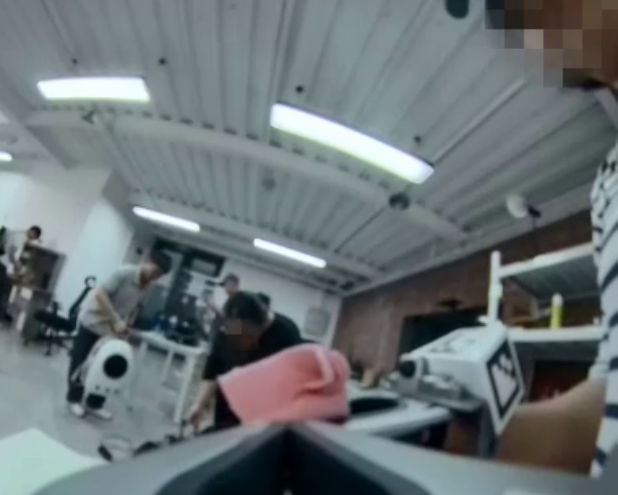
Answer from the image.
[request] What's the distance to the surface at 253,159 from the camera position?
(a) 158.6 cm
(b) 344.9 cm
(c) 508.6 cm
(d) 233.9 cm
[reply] (d) 233.9 cm
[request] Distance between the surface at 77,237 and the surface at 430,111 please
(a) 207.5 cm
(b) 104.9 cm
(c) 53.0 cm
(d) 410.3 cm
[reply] (d) 410.3 cm
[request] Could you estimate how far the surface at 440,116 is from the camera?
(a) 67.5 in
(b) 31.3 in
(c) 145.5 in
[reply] (a) 67.5 in
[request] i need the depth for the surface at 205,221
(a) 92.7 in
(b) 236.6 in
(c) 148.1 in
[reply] (c) 148.1 in
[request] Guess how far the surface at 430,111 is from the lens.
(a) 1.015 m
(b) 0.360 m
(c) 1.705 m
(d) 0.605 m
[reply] (c) 1.705 m
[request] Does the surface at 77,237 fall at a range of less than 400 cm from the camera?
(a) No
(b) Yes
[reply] (b) Yes
